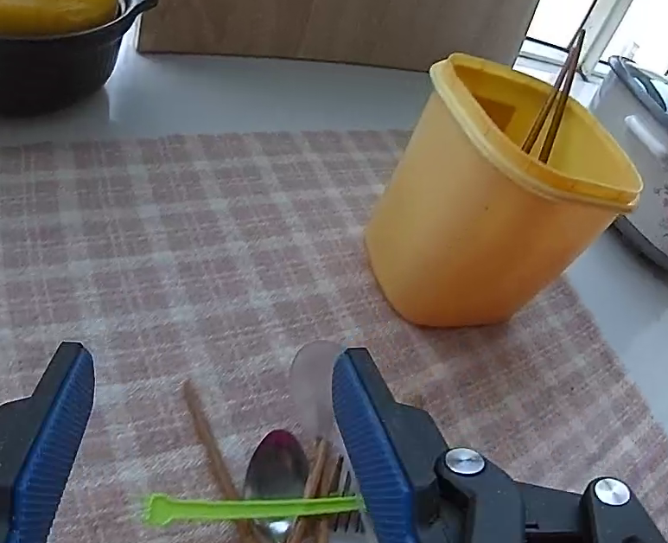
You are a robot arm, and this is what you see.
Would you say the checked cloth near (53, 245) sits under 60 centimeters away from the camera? Yes.
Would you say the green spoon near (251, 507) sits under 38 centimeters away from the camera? Yes.
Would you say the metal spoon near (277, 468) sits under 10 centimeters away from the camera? No.
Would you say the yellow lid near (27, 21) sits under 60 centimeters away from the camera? Yes.
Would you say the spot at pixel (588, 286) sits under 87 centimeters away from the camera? Yes.
